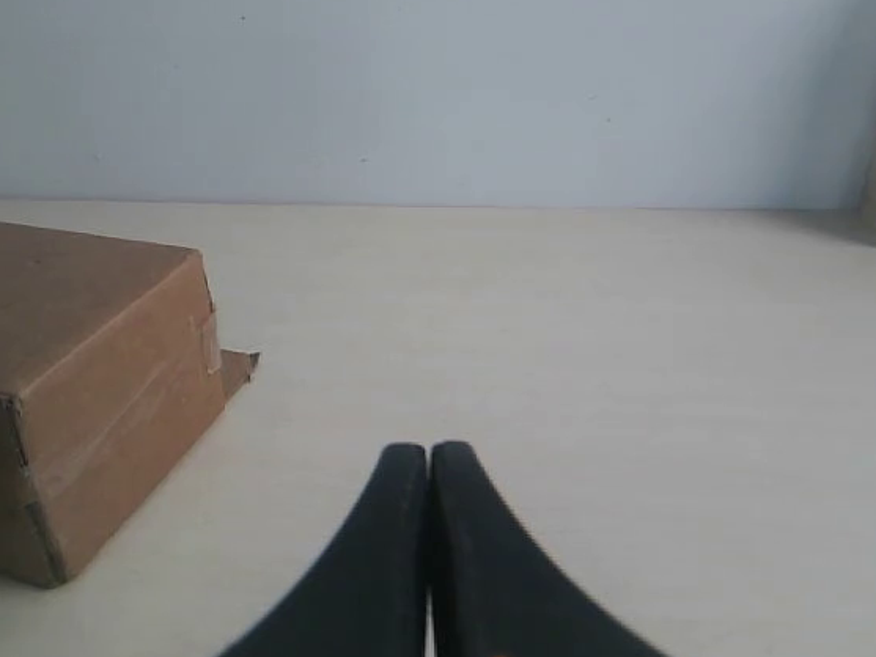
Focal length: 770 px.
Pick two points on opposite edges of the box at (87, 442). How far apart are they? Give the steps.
Physical size ~ 16.0 cm
Opposite edges: (87, 234), (87, 565)
Size in the image = 565 - 234 = 331 px
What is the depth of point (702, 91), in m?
0.62
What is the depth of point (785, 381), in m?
0.46
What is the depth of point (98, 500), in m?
0.35
